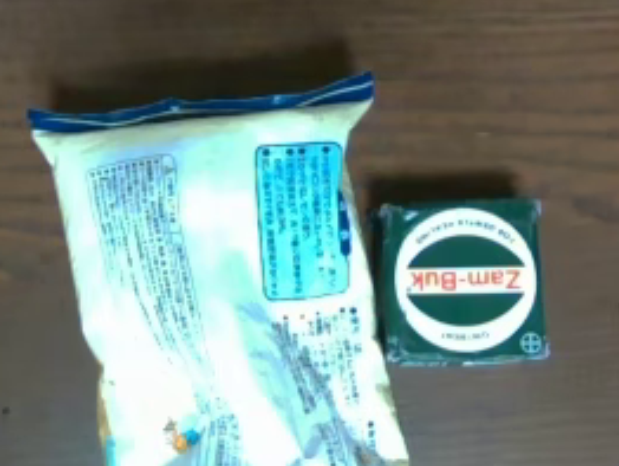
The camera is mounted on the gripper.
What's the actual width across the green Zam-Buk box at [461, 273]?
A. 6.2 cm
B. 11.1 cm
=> A
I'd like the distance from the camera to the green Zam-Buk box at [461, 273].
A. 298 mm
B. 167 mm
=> A
